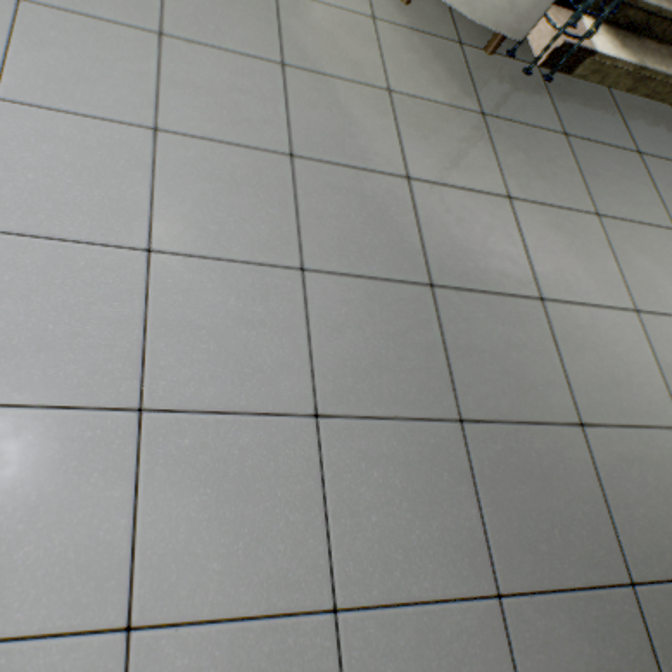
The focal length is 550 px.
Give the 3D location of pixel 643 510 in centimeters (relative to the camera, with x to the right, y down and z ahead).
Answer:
(102, 58, 199)

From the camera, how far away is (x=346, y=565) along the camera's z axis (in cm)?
149

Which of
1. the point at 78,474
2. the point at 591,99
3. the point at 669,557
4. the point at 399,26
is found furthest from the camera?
the point at 591,99

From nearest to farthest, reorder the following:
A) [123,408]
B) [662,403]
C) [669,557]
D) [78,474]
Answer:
[78,474], [123,408], [669,557], [662,403]

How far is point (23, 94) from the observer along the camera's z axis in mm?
1672

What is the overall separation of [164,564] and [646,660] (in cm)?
143

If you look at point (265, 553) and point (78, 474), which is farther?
point (265, 553)

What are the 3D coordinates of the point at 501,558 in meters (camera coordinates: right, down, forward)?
(0.47, 0.64, 1.69)

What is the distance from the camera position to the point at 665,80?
127 inches

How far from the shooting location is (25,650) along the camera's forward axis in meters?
1.13

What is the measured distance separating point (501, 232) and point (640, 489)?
3.47 ft

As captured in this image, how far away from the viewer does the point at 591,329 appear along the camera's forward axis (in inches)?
89.9

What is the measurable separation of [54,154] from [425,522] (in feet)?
5.17

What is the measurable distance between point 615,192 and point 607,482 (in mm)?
1512

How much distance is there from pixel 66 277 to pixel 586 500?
5.77 feet

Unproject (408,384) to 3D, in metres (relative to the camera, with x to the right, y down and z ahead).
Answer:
(0.22, 0.15, 1.81)

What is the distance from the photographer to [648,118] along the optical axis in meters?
3.27

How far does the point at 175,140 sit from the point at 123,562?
133 centimetres

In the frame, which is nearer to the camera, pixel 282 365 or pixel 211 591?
pixel 211 591

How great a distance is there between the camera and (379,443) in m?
1.68

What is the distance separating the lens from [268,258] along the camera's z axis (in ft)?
5.89

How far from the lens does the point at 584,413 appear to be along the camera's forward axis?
207 centimetres

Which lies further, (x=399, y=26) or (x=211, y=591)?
(x=399, y=26)
